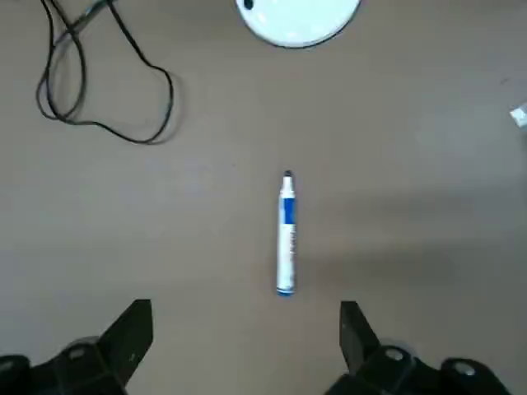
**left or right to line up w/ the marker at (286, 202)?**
right

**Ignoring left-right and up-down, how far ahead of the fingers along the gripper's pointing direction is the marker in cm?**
19.7

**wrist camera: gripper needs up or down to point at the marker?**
up

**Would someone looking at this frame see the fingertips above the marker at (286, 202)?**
no

